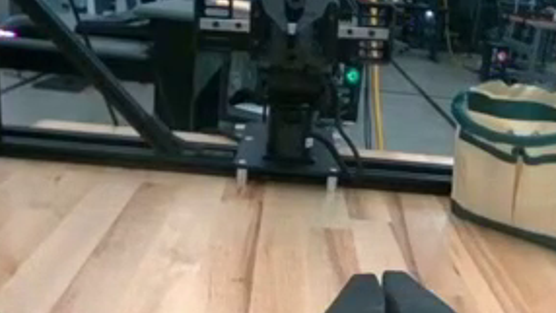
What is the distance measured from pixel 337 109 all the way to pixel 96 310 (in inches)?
15.70

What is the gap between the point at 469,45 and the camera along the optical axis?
231.58 inches

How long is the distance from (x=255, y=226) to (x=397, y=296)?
536 mm

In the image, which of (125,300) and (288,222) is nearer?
(125,300)

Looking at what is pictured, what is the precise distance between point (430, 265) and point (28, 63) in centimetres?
92.0

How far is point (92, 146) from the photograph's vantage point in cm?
77.8

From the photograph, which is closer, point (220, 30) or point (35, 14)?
point (220, 30)

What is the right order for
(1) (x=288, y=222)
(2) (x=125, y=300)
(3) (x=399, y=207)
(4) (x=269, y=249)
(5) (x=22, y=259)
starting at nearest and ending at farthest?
(2) (x=125, y=300) → (5) (x=22, y=259) → (4) (x=269, y=249) → (1) (x=288, y=222) → (3) (x=399, y=207)

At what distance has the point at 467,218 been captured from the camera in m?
0.689

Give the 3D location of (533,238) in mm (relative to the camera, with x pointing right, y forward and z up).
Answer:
(265, 631, -85)

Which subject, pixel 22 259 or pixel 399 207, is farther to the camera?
pixel 399 207

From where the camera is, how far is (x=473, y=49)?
5.864 metres

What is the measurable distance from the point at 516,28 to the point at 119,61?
5.263 metres

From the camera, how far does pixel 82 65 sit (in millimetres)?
735

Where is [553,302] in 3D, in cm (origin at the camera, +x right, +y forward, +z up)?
(23.5, 51.6, -12.5)

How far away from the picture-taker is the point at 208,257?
548 mm

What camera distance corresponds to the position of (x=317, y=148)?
0.799 m

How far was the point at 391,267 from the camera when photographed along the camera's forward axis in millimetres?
558

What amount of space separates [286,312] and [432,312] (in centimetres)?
39.8

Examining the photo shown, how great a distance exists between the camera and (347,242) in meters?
0.604

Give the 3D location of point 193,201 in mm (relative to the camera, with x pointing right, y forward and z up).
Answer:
(-90, 680, -49)

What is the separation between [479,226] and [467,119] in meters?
0.121

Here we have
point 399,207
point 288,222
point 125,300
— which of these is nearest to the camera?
point 125,300
